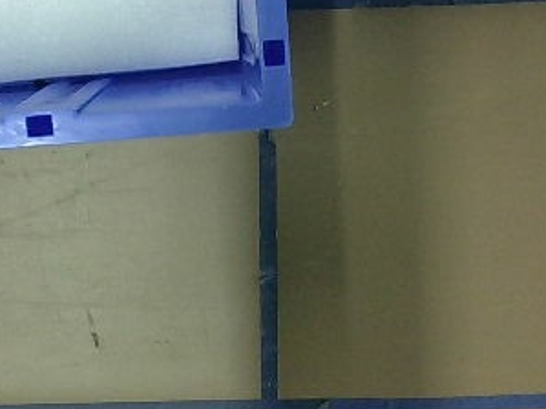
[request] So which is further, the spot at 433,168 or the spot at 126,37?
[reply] spot at 433,168
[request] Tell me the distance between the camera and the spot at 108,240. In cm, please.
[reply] 48.4
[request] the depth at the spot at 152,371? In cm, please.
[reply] 50.5
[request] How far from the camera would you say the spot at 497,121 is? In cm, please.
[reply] 48.4
